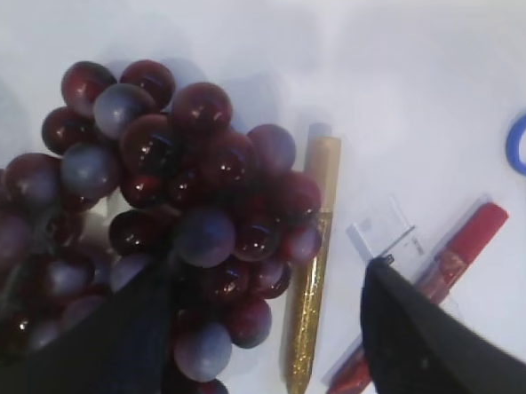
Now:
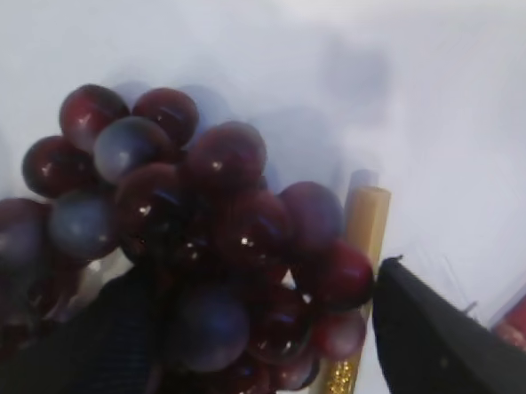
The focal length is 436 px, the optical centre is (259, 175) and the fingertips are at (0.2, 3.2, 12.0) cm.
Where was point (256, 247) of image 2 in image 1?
[232, 170]
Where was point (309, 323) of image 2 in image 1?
[276, 233]
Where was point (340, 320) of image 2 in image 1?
[299, 230]
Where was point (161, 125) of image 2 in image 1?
[145, 89]
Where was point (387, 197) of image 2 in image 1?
[338, 142]
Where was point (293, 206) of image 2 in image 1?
[258, 142]
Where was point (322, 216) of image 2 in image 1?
[280, 149]
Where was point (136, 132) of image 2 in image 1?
[125, 95]
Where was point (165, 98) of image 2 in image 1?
[146, 68]
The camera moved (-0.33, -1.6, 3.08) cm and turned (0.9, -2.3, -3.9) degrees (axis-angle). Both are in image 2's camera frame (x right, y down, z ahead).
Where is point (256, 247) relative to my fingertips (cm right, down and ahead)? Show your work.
Same point in image 1: (232, 170)
Lens distortion: small
Corrected for the turn = (232, 170) rotated by (-0.9, 2.3, 3.9) degrees = (250, 176)
Parallax in y = 176 - 247 = -71 px
Pixels from centre = 176 - 175 = 1 px
Depth = (focal length × move down - pixels from centre × move ahead) / parallax = (436 × (-1.6) - 1 × 3.08) / (-71) = (-697.6 - 3.08) / (-71) = -700.68 / (-71) = 9.9 cm
Right of the camera = (x - centre x) × depth / focal length = (256 - 259) × 9.9 / 436 = -0.1 cm
Down from the camera = (y - centre y) × depth / focal length = (247 - 175) × 9.9 / 436 = 1.6 cm
From the fingertips = (right, down, depth) - fingertips = (-0.1, 1.6, 9.9) - (0.2, 3.2, 12.0) = (-0.3, -1.6, -2.1) cm
Would the fingertips close on that exact spot? no
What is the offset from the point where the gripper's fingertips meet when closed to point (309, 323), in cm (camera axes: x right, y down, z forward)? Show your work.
Same point in image 1: (276, 233)
Lens distortion: small
Corrected for the turn = (276, 233) rotated by (-0.9, 2.3, 3.9) degrees = (289, 242)
Parallax in y = 242 - 323 = -81 px
Pixels from centre = 242 - 175 = 67 px
Depth = (focal length × move down - pixels from centre × move ahead) / parallax = (436 × (-1.6) - 67 × 3.08) / (-81) = (-697.6 - 206.36) / (-81) = -903.96 / (-81) = 11.2 cm
Right of the camera = (x - centre x) × depth / focal length = (309 - 259) × 11.2 / 436 = 1.3 cm
Down from the camera = (y - centre y) × depth / focal length = (323 - 175) × 11.2 / 436 = 3.8 cm
From the fingertips = (right, down, depth) - fingertips = (1.3, 3.8, 11.2) - (0.2, 3.2, 12.0) = (1.1, 0.6, -0.8) cm
Would the fingertips close on that exact spot? yes
